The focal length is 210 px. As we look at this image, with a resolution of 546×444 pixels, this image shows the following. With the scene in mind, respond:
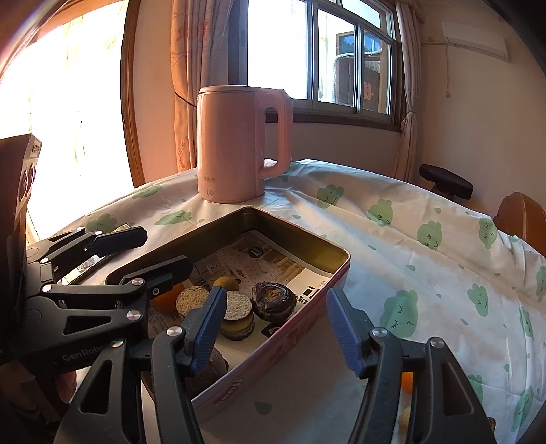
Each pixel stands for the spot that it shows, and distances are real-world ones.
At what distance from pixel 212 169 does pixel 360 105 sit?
165.3 centimetres

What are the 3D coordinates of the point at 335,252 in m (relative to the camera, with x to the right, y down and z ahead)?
(0.060, 0.017, 0.202)

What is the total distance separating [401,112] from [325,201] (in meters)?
2.128

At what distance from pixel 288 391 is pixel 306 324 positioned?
56mm

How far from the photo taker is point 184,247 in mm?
217

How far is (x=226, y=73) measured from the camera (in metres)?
0.799

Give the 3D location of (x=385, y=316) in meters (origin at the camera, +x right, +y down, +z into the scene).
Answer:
(0.108, 0.080, 0.175)

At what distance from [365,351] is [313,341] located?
0.106m

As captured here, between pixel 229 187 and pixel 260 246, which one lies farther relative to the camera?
pixel 229 187

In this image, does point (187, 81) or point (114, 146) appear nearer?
point (187, 81)

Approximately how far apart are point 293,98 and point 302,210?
114.6 cm

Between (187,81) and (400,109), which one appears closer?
(187,81)

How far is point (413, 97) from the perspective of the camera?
140.9cm

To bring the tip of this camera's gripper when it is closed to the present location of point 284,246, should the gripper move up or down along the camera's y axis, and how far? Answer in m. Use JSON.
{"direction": "up", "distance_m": 0.023}

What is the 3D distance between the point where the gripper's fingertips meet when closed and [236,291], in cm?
5.5

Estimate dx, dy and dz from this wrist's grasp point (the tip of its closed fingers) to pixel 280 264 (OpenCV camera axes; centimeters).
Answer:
(0.5, -0.3, 11.0)

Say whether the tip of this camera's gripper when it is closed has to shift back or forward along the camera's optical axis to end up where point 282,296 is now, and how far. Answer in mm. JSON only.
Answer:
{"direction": "forward", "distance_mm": 38}

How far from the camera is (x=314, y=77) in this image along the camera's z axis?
109.8 cm

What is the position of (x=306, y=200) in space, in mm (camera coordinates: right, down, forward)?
(56, -61, 362)

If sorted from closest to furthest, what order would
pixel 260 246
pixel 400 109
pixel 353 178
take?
pixel 260 246, pixel 353 178, pixel 400 109

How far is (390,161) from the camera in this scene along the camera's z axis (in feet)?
6.069

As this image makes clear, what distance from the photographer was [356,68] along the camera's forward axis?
1231mm

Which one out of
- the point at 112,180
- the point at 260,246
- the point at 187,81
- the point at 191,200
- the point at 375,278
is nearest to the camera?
the point at 375,278

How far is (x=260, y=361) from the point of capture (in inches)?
4.62

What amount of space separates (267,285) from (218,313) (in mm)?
80

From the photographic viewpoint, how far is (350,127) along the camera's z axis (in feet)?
4.601

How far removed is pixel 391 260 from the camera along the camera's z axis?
23.7 cm
